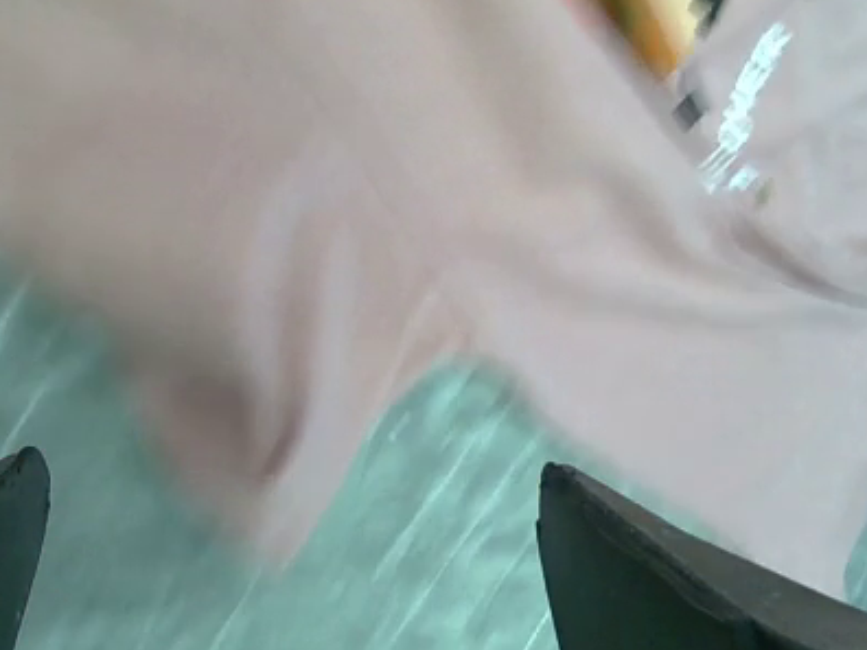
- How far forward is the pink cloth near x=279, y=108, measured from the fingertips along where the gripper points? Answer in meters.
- 0.153 meters
